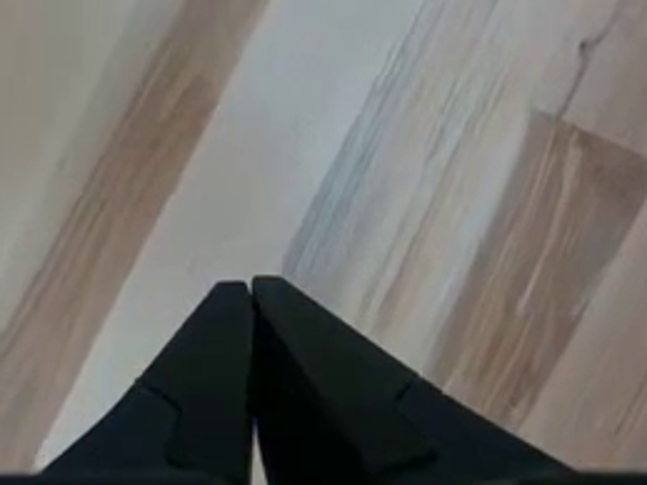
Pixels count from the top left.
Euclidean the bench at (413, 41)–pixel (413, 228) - 6.0 cm
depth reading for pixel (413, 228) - 26.6 cm
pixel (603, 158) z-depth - 26.2 cm
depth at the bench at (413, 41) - 26.5 cm
